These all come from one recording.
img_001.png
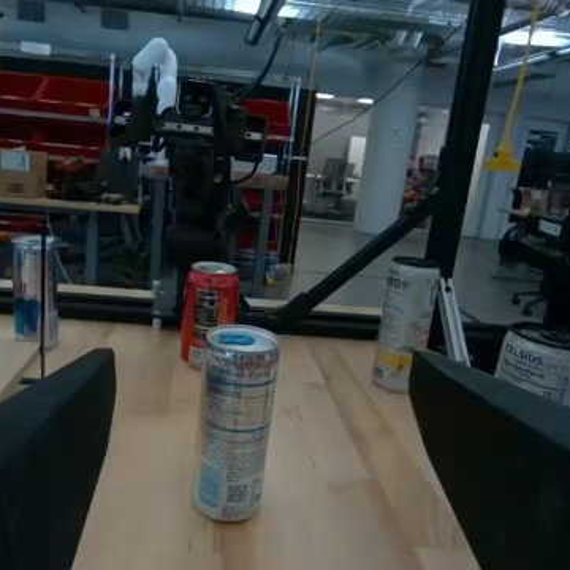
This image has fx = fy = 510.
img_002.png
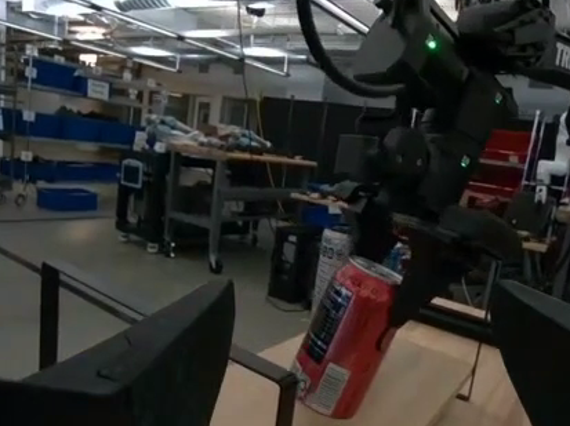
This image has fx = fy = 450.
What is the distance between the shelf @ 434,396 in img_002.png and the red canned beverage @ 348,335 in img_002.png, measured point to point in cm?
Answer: 18.0
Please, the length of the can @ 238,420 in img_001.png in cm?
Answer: 14.6
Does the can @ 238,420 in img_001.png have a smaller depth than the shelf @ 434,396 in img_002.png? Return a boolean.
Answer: true
